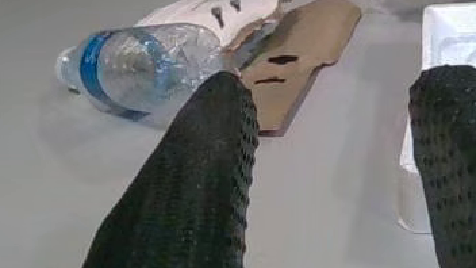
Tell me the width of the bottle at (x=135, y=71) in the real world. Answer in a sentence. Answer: My estimate is 52 mm.
